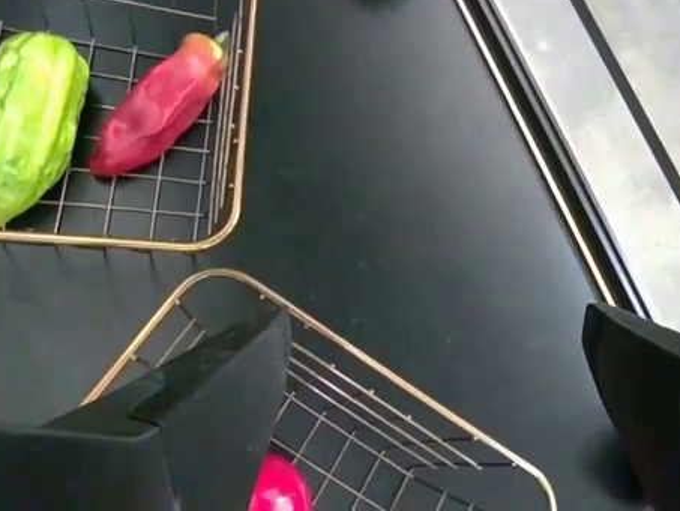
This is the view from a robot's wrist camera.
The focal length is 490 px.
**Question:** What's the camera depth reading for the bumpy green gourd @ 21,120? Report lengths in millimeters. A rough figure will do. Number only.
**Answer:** 286

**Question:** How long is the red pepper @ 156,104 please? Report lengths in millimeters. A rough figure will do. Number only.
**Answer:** 127

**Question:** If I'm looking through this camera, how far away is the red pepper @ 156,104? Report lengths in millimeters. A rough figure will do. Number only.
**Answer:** 329

